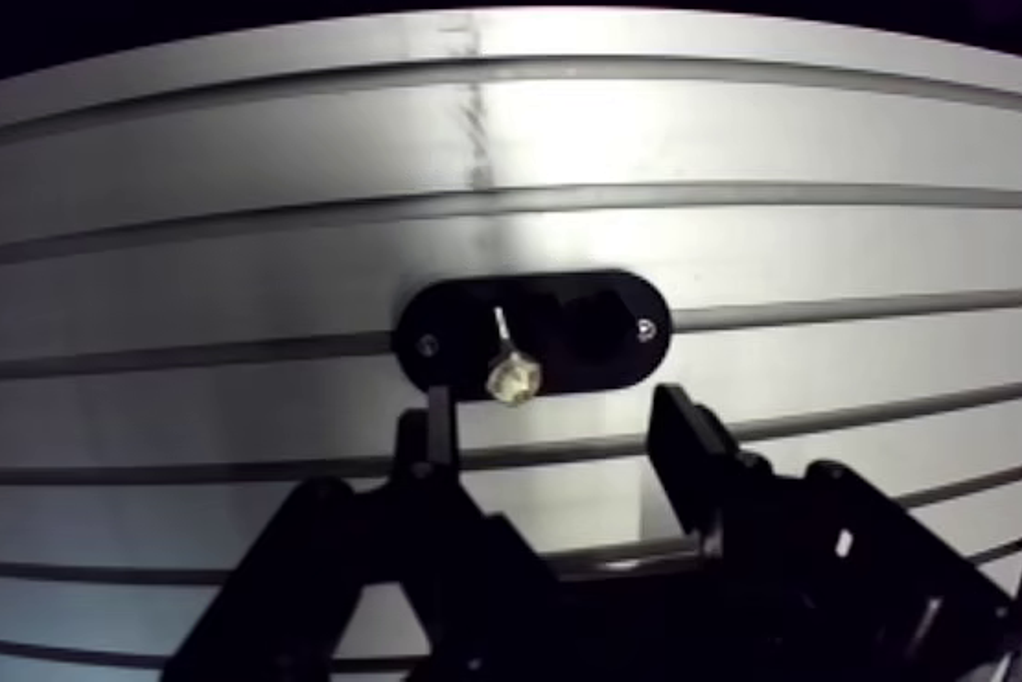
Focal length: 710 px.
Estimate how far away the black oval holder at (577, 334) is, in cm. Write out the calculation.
True size ≈ 10.6 cm
Edges: (391, 345), (672, 327)
Apparent size = √((672 - 391)² + (345 - 327)²) = 282 px
Distance from the camera = focal length × true size / apparent size = 710 × 10.6 / 282 = 26.7 cm
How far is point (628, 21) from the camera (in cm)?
24.3
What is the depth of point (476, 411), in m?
0.274
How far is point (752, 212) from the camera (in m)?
0.258
